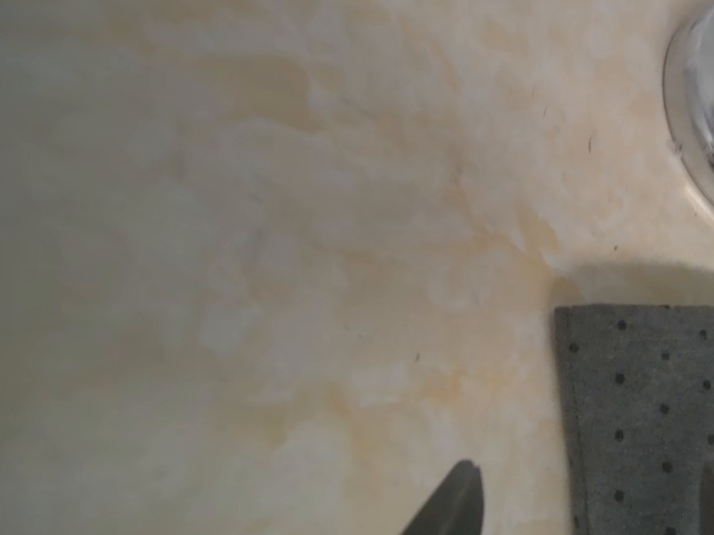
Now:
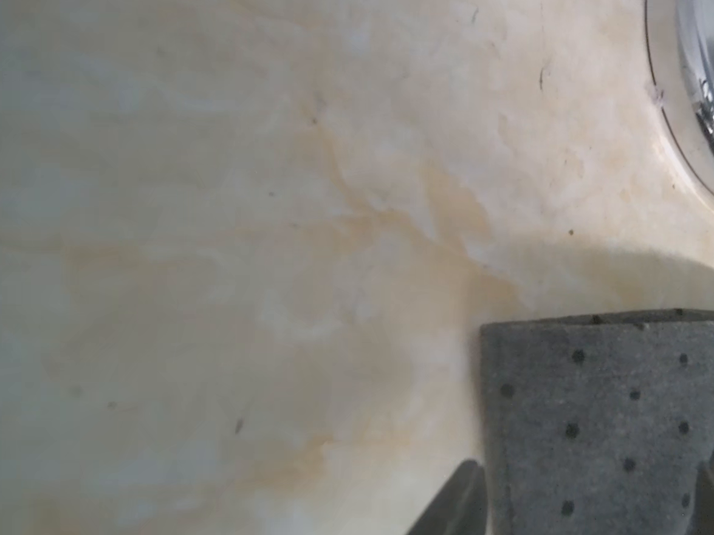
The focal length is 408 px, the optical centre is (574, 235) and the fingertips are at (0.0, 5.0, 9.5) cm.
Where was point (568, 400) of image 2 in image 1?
[615, 356]
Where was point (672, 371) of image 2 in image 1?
[694, 341]
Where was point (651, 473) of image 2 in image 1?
[681, 416]
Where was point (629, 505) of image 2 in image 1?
[666, 438]
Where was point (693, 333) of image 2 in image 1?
[710, 315]
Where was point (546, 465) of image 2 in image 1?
[602, 401]
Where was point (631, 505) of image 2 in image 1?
[667, 438]
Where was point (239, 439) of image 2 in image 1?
[417, 365]
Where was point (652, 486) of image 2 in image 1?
[683, 425]
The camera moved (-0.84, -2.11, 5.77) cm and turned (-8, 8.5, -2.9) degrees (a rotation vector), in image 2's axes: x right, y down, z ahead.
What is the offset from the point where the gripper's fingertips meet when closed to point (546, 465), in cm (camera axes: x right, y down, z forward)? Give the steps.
Match in image 1: (602, 401)
Lens distortion: small
Corrected for the turn = (602, 401) rotated by (8, -8.5, 2.9) degrees = (535, 338)
Parallax in y = 338 - 465 = -127 px
Pixels from centre = 338 - 235 = 103 px
Depth = (focal length · move down - pixels from centre · move ahead) / parallax = (408 · (-2.11) - 103 · 5.77) / (-127) = (-860.88 - 594.31) / (-127) = -1455.19 / (-127) = 11.5 cm
Right of the camera ≈ -0.8 cm
Down from the camera ≈ 6.0 cm
From the fingertips = (right, down, depth) - fingertips = (-0.8, 6.0, 11.5) - (0.0, 5.0, 9.5) = (-0.8, 1.0, 2.0) cm
If I closed now, would that point be between the fingertips? maybe
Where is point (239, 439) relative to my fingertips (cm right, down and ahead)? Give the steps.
Match in image 1: (417, 365)
Lens distortion: small
Corrected for the turn = (417, 365) rotated by (8, -8.5, 2.9) degrees = (344, 302)
Parallax in y = 302 - 439 = -137 px
Pixels from centre = 302 - 235 = 67 px
Depth = (focal length · move down - pixels from centre · move ahead) / parallax = (408 · (-2.11) - 67 · 5.77) / (-137) = (-860.88 - 386.59) / (-137) = -1247.47 / (-137) = 9.1 cm
Right of the camera ≈ -7.5 cm
Down from the camera ≈ 4.3 cm
From the fingertips = (right, down, depth) - fingertips = (-7.5, 4.3, 9.1) - (0.0, 5.0, 9.5) = (-7.5, -0.7, -0.4) cm
If I closed now, would that point be between the fingertips? no
